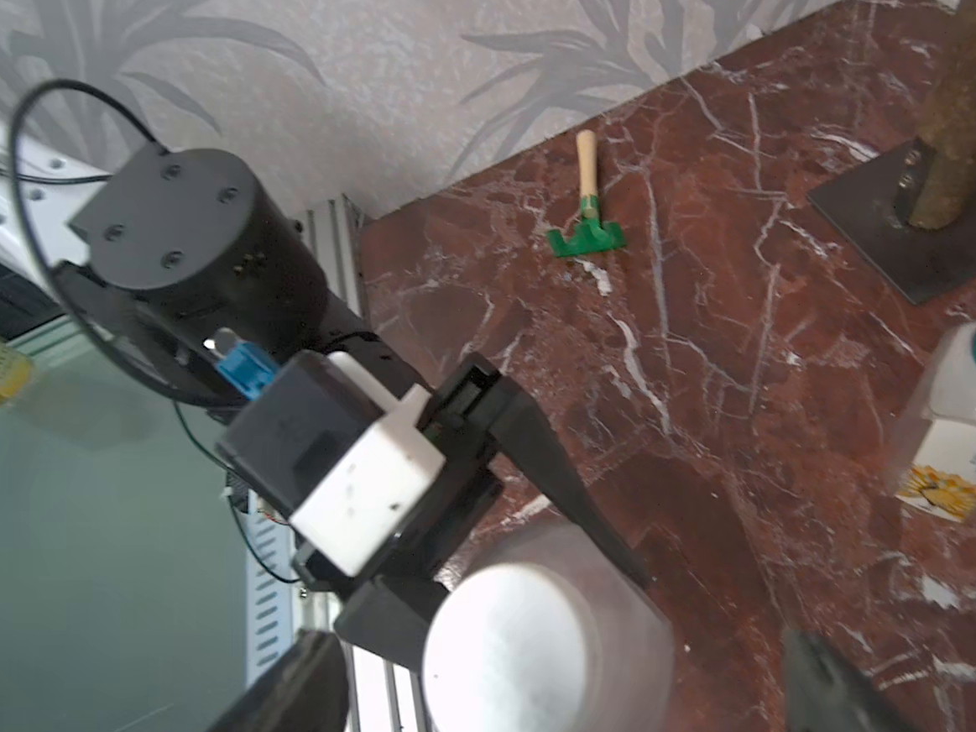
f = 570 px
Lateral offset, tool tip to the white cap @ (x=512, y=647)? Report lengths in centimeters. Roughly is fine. Left 1 centimeter
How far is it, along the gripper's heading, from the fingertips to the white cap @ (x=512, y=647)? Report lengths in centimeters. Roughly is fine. 2 centimeters
